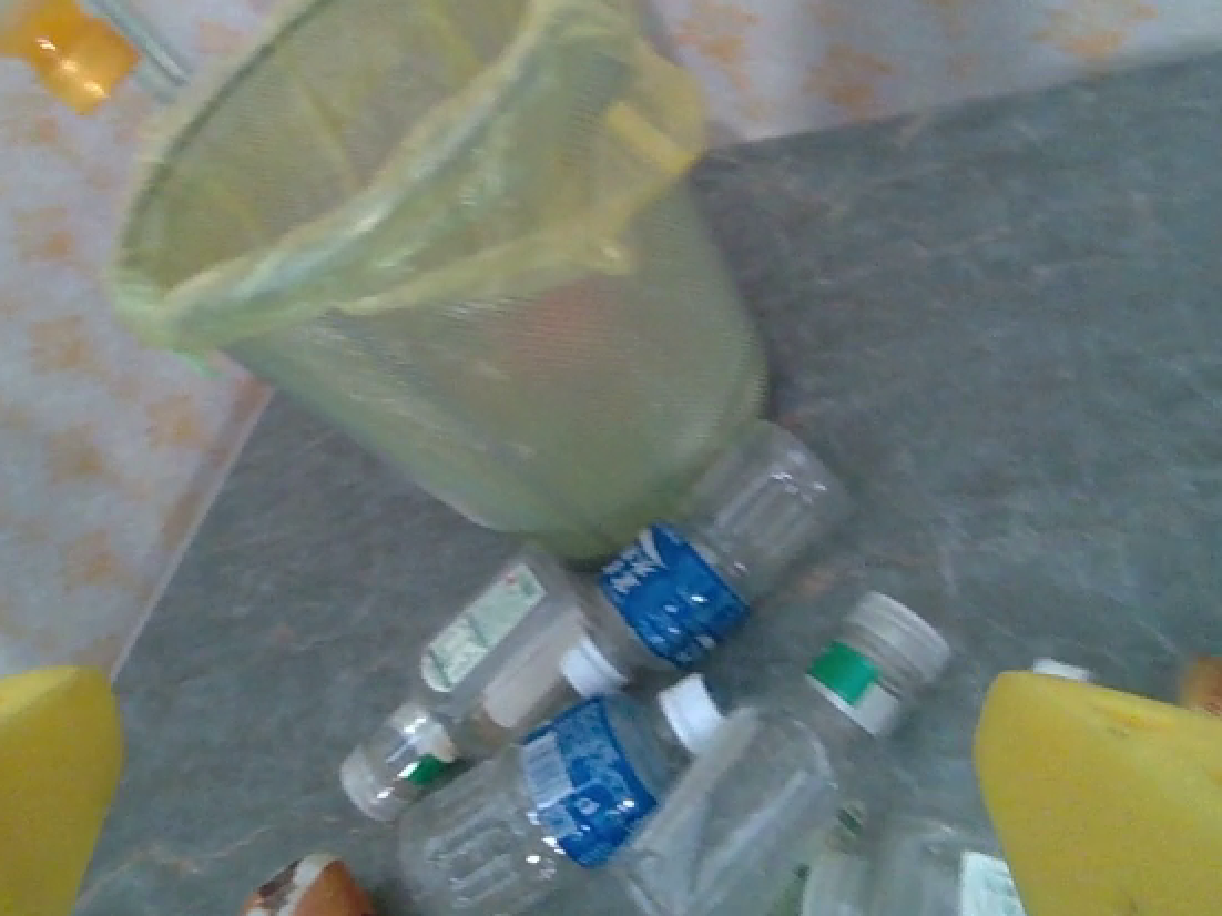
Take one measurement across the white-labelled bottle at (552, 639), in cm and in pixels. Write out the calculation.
Real size ≈ 29.2 cm
Edge pixels: (354, 750), (836, 482)
Size in the image = √((836 − 354)² + (750 − 482)²) = 551 px
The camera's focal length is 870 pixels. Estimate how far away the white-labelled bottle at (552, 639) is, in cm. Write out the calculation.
Depth = focal length × real size / size in the image = 870 × 29.2 / 551 = 46.1 cm
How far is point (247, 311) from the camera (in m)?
0.301
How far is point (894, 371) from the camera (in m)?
0.476
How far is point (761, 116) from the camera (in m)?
0.634
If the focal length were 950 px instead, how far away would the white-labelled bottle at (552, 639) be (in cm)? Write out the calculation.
Depth = focal length × real size / size in the image = 950 × 29.2 / 551 = 50.3 cm
